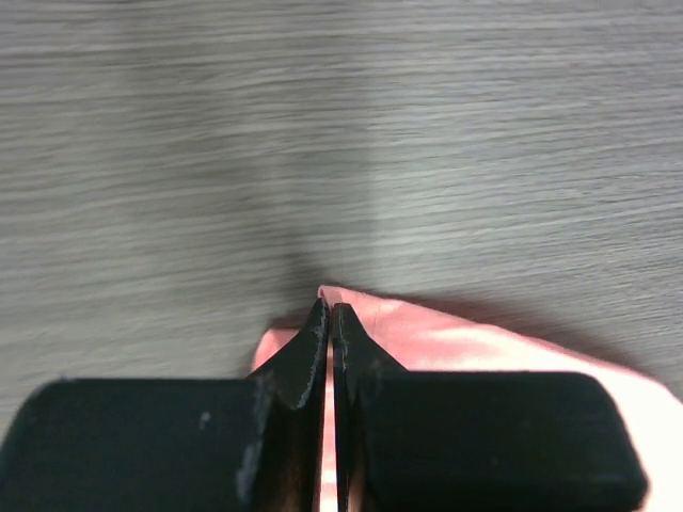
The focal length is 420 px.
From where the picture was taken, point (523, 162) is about 5.8 inches away.
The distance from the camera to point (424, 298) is 6.5 inches.
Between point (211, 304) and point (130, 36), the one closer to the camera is point (130, 36).
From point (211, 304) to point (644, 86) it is 6.6 inches.
